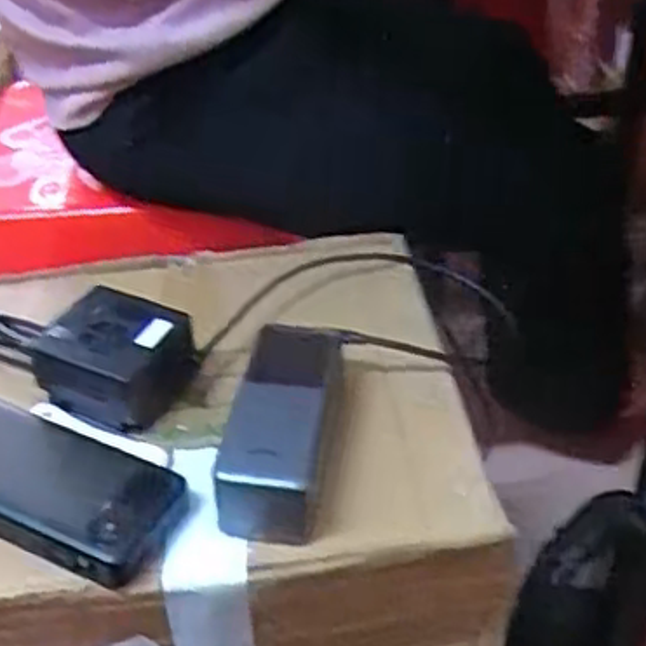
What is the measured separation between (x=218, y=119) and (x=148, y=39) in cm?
8.0

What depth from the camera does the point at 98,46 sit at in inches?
29.80

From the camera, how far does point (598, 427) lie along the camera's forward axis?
1196 mm

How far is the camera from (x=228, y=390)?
657 mm

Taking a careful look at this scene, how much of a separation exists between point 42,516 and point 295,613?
0.151 meters

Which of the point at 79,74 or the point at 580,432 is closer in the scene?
the point at 79,74

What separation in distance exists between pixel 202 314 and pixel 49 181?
0.839 feet

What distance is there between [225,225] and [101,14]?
20.5 centimetres

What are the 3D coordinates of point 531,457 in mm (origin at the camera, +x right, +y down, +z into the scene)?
(262, 169, 1224)

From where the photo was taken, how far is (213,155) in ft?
2.615

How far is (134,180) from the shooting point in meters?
0.856

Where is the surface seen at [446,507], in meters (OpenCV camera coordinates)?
(0.071, 0.105, 0.555)

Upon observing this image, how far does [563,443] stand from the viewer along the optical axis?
4.041 feet

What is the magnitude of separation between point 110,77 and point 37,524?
0.390 m

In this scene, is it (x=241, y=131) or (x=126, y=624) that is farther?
(x=241, y=131)

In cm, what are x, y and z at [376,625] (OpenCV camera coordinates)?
(3.2, 17.8, 56.8)

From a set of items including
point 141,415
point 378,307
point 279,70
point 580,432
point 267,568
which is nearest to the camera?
point 267,568

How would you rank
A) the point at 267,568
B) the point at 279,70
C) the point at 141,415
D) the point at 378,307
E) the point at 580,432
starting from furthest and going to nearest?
the point at 580,432 > the point at 279,70 > the point at 378,307 > the point at 141,415 > the point at 267,568

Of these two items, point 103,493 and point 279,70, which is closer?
point 103,493

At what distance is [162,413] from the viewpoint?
60.4cm

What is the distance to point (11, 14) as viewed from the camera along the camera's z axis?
0.765 m

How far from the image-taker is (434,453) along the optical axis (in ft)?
1.929

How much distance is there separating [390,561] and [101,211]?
0.479m
